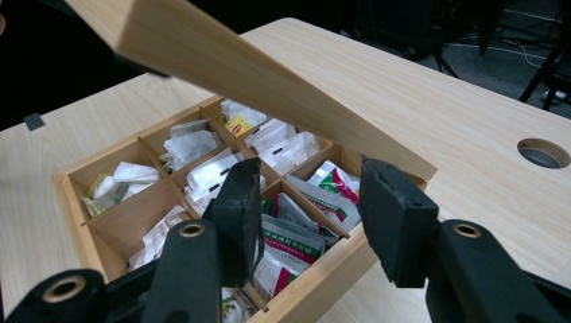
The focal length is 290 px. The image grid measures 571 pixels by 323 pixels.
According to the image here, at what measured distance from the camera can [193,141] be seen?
281 mm

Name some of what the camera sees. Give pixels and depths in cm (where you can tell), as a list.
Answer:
- lid (222, 61)
- box wall (66, 202): 23.9 cm

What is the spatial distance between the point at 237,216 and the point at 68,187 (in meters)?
0.251

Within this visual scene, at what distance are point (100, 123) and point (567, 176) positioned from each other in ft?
1.962

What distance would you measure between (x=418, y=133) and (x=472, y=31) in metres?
1.949

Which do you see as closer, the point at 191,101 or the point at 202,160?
the point at 202,160

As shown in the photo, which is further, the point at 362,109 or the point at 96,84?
the point at 96,84

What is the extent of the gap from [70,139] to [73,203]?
0.236m

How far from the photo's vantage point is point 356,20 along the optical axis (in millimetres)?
1767

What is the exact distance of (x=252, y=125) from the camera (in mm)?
309

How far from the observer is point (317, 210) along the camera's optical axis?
21.1 centimetres

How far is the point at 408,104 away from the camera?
412 millimetres

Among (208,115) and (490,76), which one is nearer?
(208,115)

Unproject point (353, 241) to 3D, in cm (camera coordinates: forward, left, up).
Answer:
(19.4, -4.6, -5.4)

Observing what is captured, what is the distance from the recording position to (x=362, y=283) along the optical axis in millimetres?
248

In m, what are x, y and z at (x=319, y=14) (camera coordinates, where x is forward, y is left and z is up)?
(1.526, -0.183, 0.770)

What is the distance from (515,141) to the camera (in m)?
0.347

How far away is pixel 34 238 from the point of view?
12.00 inches
